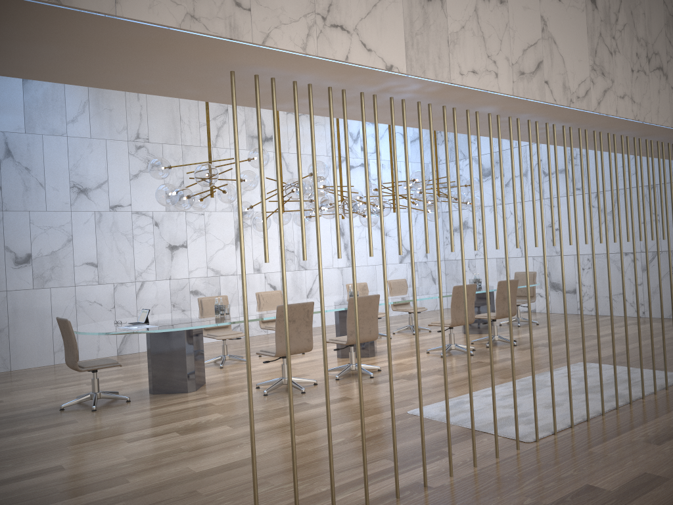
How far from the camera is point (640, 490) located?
3.44 meters

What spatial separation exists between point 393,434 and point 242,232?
156 centimetres

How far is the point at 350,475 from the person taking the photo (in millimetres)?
3932

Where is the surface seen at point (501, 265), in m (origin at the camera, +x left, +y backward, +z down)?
(-3.89, -13.72, 0.30)

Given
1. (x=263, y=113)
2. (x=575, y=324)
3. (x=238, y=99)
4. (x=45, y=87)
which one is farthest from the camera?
(x=263, y=113)

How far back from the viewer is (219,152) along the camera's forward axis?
449 inches

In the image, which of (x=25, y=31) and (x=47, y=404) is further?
(x=47, y=404)

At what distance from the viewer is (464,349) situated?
27.1ft

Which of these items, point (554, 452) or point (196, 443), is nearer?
point (554, 452)

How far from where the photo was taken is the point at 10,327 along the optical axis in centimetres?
911

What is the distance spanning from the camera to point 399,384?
6.62m

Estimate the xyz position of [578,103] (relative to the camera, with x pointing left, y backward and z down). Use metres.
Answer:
(-1.84, -4.43, -1.13)

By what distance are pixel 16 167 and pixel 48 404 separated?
442 centimetres

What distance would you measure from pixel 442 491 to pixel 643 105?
12.2 ft

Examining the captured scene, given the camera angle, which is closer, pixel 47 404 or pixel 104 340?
pixel 47 404

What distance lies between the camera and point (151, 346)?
268 inches

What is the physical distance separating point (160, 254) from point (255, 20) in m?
8.42

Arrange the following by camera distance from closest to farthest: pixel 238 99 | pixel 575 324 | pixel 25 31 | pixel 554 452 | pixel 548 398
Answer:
pixel 25 31, pixel 238 99, pixel 554 452, pixel 548 398, pixel 575 324

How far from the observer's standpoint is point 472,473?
12.6 ft

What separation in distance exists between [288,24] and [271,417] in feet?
12.4

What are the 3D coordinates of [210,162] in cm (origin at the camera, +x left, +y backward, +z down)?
(161, -743, -115)

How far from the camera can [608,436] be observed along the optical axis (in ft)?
14.5

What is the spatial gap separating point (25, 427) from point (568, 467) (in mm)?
4921
